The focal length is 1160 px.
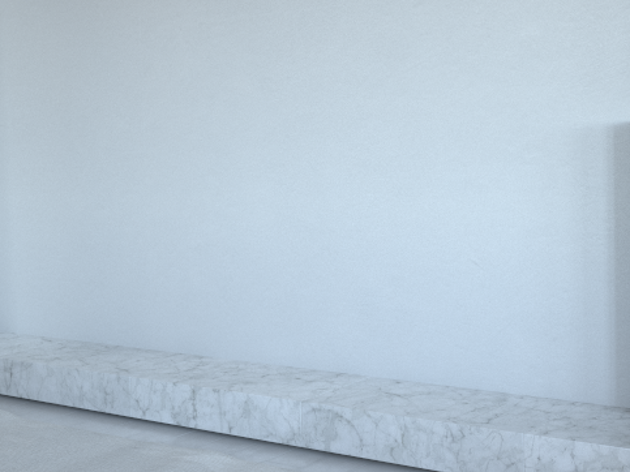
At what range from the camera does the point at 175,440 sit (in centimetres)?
351

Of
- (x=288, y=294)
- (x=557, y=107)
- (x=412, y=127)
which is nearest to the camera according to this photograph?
(x=557, y=107)

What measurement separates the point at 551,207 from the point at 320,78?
0.84 metres

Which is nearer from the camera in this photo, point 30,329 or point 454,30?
point 454,30

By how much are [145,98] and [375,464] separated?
159 centimetres

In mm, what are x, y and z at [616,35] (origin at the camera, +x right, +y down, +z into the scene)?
(780, -524, 3135)

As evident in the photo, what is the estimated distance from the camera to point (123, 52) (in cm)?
411

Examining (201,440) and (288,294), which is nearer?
(201,440)

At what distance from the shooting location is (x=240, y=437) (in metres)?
3.53

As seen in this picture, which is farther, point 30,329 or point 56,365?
point 30,329

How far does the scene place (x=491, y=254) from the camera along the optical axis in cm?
339

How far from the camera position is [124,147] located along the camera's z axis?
4.15 metres

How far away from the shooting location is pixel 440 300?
350cm

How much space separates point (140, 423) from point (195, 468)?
0.60m

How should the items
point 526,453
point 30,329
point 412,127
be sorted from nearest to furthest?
point 526,453 < point 412,127 < point 30,329

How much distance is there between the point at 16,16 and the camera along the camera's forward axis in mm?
4410

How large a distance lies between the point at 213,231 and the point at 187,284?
0.75 feet

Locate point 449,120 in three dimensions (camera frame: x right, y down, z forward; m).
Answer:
(0.38, -0.34, 3.42)

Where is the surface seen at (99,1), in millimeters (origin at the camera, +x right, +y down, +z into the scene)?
(-783, -855, 4153)

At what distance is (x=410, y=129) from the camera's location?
3.50 m

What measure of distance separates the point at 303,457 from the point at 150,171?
1.28 m

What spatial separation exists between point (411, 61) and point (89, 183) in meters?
1.41

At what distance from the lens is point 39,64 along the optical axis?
436 cm
